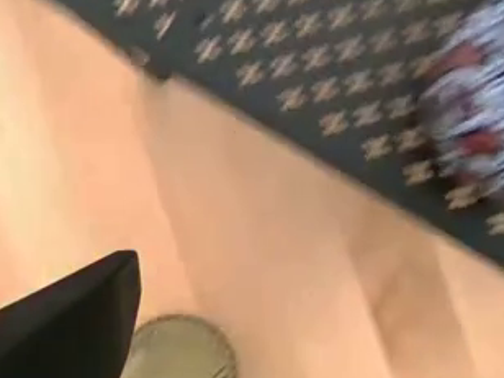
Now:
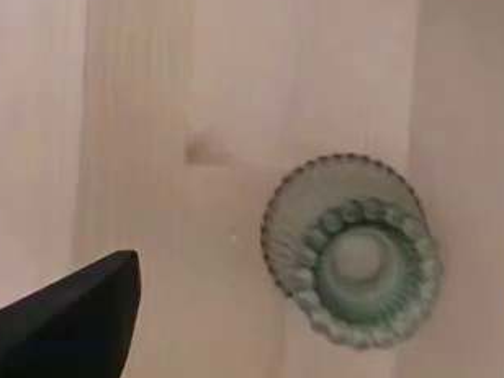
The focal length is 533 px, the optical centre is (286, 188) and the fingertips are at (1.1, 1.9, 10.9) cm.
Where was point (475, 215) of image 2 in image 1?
[258, 323]
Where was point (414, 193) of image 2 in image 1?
[214, 328]
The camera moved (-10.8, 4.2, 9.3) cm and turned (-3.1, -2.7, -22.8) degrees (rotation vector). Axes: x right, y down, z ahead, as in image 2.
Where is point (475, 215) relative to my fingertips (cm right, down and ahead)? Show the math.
In image 1: (258, 323)
Lens distortion: small
Without the rotation = (258, 323) rotated by (3.1, 2.7, 22.8) degrees = (239, 277)
Parallax in x = 239 - 475 = -236 px
Pixels from centre = 239 - 286 = -47 px
Depth = (focal length * move right - pixels from centre * move ahead) / parallax = (533 * (-10.8) - (-47) * 9.3) / (-236) = (-5756.4 - (-437.1)) / (-236) = -5319.3 / (-236) = 22.5 cm
Right of the camera = (x - centre x) * depth / focal length = (475 - 286) * 22.5 / 533 = 8.0 cm
Down from the camera = (y - centre y) * depth / focal length = (215 - 188) * 22.5 / 533 = 1.1 cm
Offset = (right, down, depth) - fingertips = (8.0, 1.1, 22.5) - (1.1, 1.9, 10.9) = (6.9, -0.8, 11.6) cm
Between the fingers? no
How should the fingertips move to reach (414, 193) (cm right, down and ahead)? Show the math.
In image 1: (214, 328)
Lens distortion: small
Without the rotation = (214, 328) rotated by (3.1, 2.7, 22.8) degrees = (197, 264)
Parallax in x = 197 - 414 = -217 px
Pixels from centre = 197 - 286 = -89 px
Depth = (focal length * move right - pixels from centre * move ahead) / parallax = (533 * (-10.8) - (-89) * 9.3) / (-217) = (-5756.4 - (-827.7)) / (-217) = -4928.7 / (-217) = 22.7 cm
Right of the camera = (x - centre x) * depth / focal length = (414 - 286) * 22.7 / 533 = 5.5 cm
Down from the camera = (y - centre y) * depth / focal length = (193 - 188) * 22.7 / 533 = 0.2 cm
Offset = (right, down, depth) - fingertips = (5.5, 0.2, 22.7) - (1.1, 1.9, 10.9) = (4.4, -1.7, 11.8) cm
Between the fingers? no
